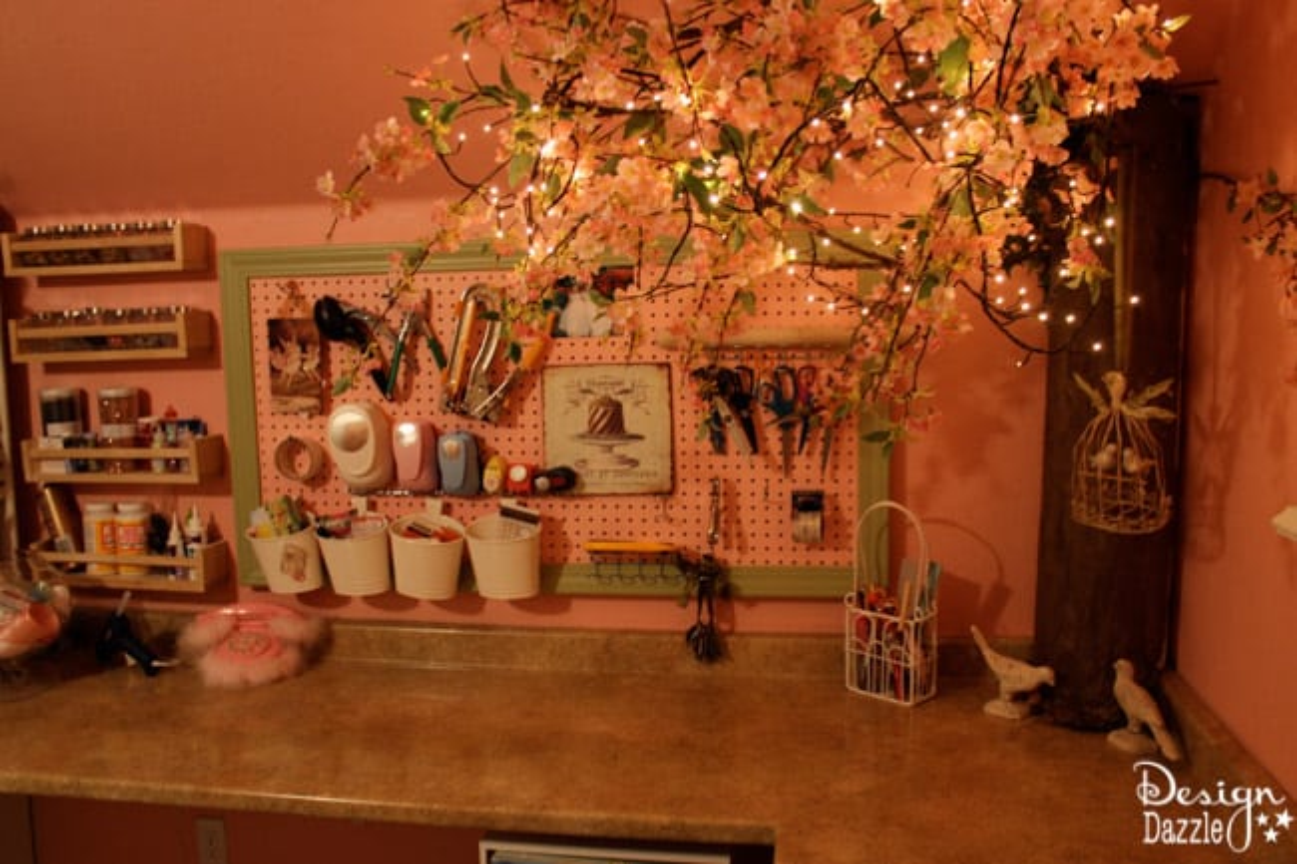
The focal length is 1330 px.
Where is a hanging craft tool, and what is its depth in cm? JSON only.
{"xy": [781, 408], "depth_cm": 236.3}
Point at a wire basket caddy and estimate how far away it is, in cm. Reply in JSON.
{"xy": [892, 621], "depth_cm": 226.2}
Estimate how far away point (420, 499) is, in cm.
253.1
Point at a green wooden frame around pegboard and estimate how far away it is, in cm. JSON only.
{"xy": [465, 262], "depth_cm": 243.2}
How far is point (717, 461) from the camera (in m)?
2.422
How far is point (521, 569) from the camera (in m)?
2.434
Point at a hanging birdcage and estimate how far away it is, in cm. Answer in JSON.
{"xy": [1120, 461], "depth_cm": 205.7}
